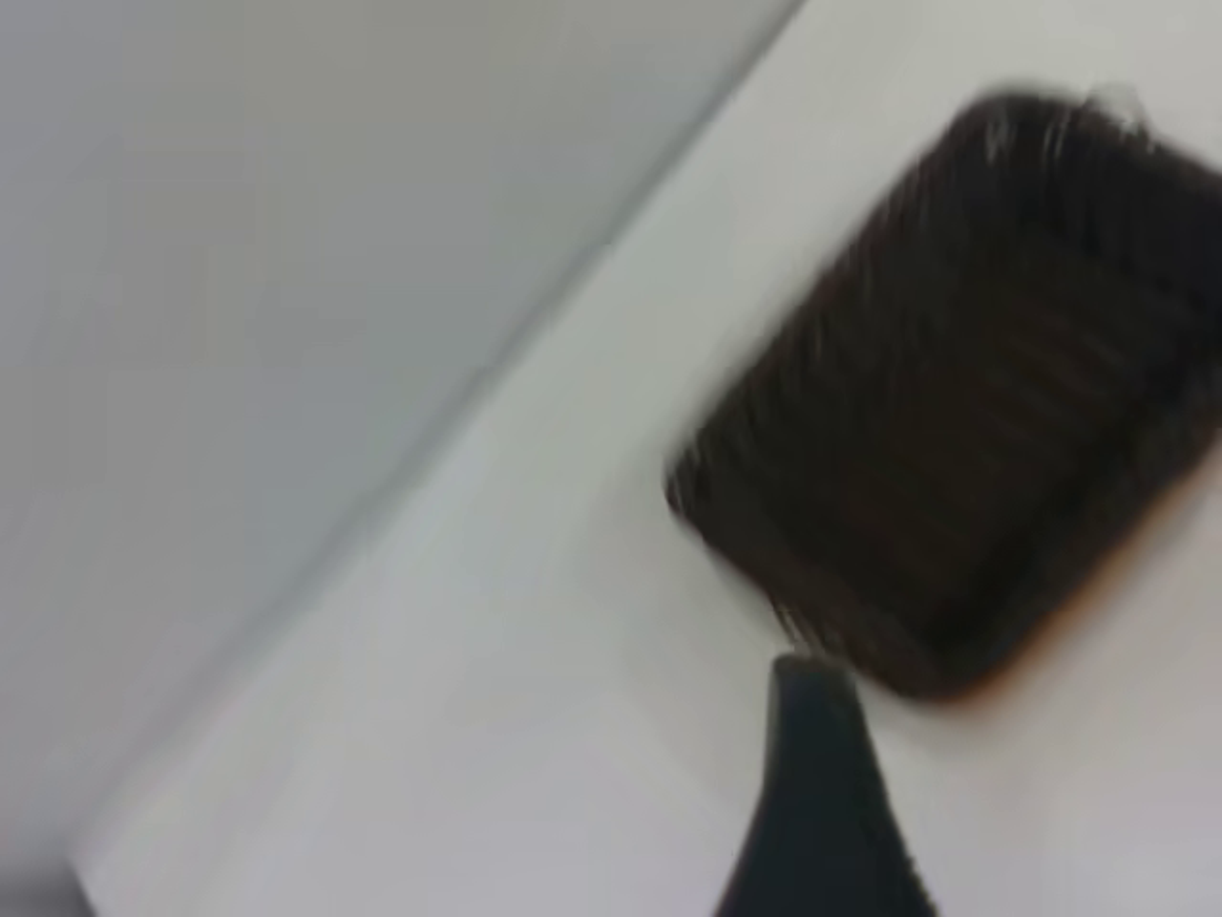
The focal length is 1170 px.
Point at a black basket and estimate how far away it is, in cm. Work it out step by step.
Location: (974, 402)
Edge pixels: (796, 625), (1187, 155)
Apparent size = √((1187 − 796)² + (625 − 155)²) = 611 px
True size ≈ 32.5 cm
Depth = focal length × true size ÷ apparent size = 1170 × 32.5 ÷ 611 = 62.2 cm
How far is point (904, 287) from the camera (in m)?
0.693
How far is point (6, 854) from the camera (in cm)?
80.2
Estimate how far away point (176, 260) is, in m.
0.625
